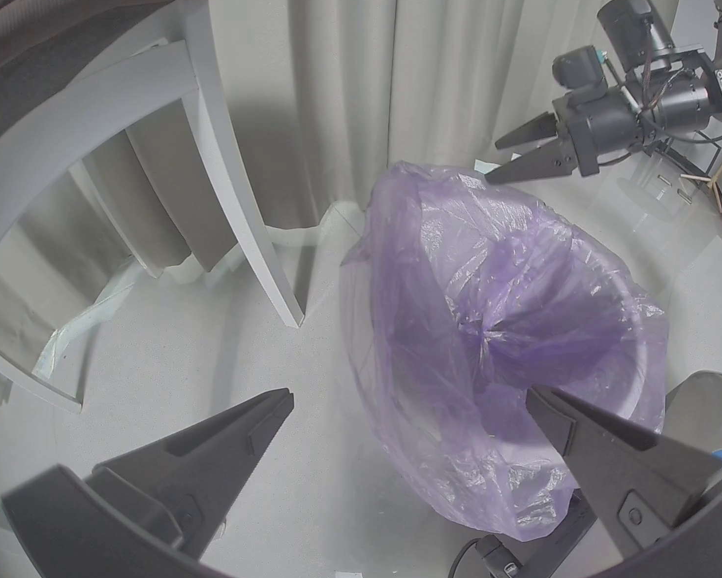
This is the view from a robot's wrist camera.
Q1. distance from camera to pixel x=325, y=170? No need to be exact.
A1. 49 cm

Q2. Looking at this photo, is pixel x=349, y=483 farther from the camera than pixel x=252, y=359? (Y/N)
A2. N

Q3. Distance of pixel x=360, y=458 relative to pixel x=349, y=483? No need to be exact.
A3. 3 cm

